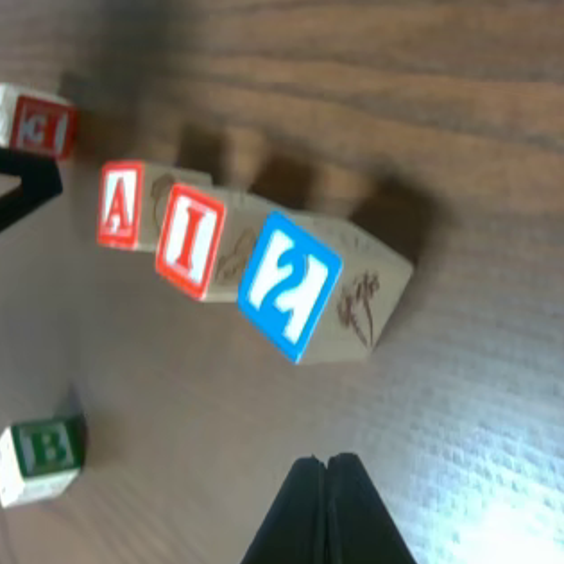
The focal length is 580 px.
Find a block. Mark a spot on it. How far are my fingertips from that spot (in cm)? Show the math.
Where the fingertips would meet: at (317, 500), depth: about 9.5 cm
Block: at (326, 280), depth: about 13.9 cm
Forward = object depth - fingertip depth = 13.9 - 9.5 = 4.4 cm
Right of the fingertips: about 0.2 cm
Down from the fingertips: about -3.6 cm
Distance = sqrt(forward^2 + right^2 + down^2) = sqrt(4.4^2 + 0.2^2 + (-3.6)^2) = 5.7 cm
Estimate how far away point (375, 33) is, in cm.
16.8
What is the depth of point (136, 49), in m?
0.259
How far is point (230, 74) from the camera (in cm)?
21.3
